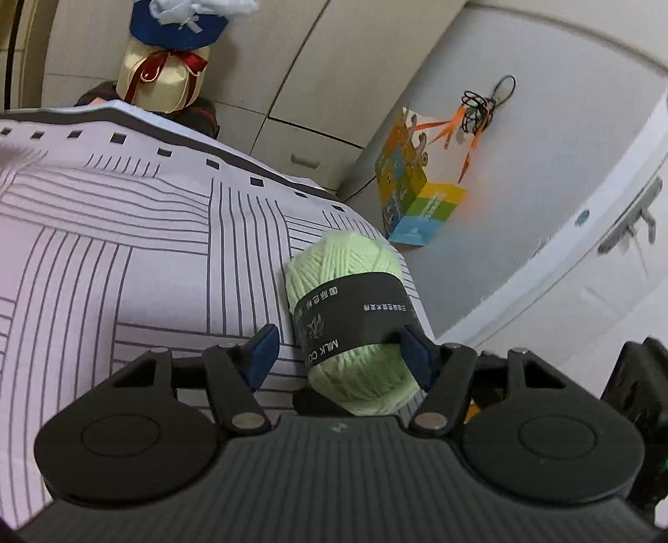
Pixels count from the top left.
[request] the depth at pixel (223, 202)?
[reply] 26.0 cm
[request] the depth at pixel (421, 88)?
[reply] 82.0 cm
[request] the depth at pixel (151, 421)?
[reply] 5.3 cm
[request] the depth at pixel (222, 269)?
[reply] 20.5 cm
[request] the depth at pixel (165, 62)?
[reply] 43.6 cm
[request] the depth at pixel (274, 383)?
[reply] 17.1 cm
